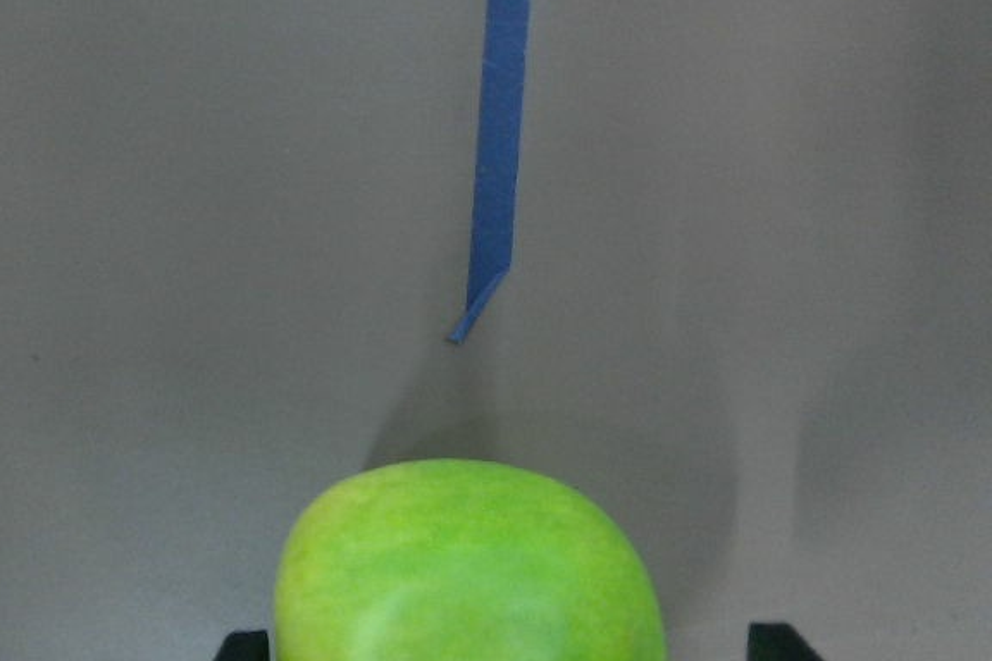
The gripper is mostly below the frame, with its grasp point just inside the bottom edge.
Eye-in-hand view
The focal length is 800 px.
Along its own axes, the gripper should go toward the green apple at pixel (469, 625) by 7 millimetres to the left and 6 millimetres up.
